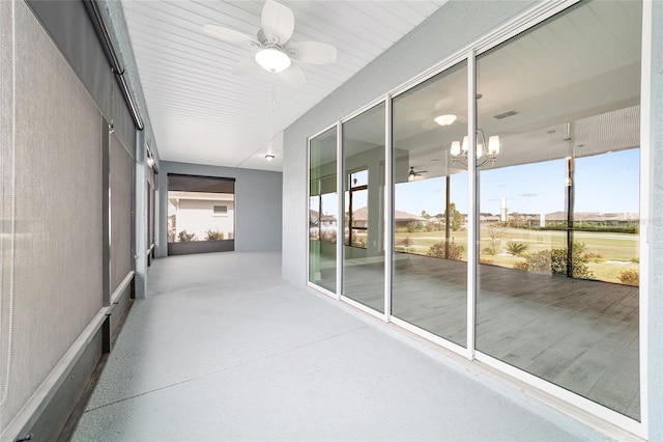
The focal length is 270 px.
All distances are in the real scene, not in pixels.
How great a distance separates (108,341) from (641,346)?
12.6ft

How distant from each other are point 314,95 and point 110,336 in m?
3.84

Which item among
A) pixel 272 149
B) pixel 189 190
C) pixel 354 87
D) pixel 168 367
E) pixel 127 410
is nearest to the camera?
pixel 127 410

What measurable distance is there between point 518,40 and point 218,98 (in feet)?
12.7

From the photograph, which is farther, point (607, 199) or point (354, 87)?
point (354, 87)

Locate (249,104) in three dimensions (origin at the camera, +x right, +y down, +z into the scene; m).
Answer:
(-1.33, -1.89, 4.39)

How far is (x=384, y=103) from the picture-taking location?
10.4 ft

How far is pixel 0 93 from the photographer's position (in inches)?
42.9

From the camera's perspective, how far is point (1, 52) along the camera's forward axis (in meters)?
1.10

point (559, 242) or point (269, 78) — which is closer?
point (559, 242)

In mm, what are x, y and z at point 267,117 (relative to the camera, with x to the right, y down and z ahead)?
(-1175, -1901, 4996)

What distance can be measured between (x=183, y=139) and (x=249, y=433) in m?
6.66

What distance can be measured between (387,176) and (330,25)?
1.60 metres

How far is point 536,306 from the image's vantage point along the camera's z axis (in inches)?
132

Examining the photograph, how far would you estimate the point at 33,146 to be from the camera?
138 centimetres

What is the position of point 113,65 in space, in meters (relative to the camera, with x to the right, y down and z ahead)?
(-2.09, -1.49, 2.60)

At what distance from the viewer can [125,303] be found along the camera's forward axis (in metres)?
3.60

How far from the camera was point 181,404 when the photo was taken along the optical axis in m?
1.78

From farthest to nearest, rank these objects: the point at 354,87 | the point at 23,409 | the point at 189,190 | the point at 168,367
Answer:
1. the point at 189,190
2. the point at 354,87
3. the point at 168,367
4. the point at 23,409

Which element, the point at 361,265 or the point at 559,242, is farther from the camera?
the point at 361,265

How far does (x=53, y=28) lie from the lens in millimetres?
1436

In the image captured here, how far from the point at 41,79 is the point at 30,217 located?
2.50 ft

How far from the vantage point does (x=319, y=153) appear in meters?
4.57
